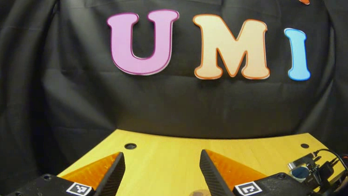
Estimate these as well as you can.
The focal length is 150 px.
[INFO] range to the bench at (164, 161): 20.6 in
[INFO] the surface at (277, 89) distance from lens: 23.6 in
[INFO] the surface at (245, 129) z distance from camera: 26.5 in
